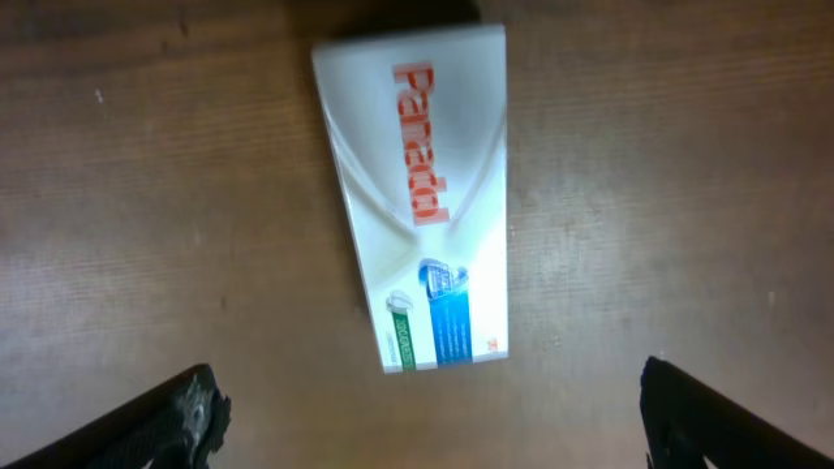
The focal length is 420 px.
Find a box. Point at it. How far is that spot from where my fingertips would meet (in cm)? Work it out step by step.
Where the fingertips would meet: at (412, 388), depth ≈ 9.5 cm
Box: at (412, 86), depth ≈ 11.5 cm
Forward = object depth - fingertip depth = 11.5 - 9.5 = 2.0 cm
Right of the fingertips ≈ 0.0 cm
Down from the fingertips ≈ -7.5 cm
Distance = sqrt(forward^2 + right^2 + down^2) = sqrt(2.0^2 + 0.0^2 + (-7.5)^2) = 7.8 cm
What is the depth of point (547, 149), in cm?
15.1
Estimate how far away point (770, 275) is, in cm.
18.7
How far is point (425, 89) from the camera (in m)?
0.115
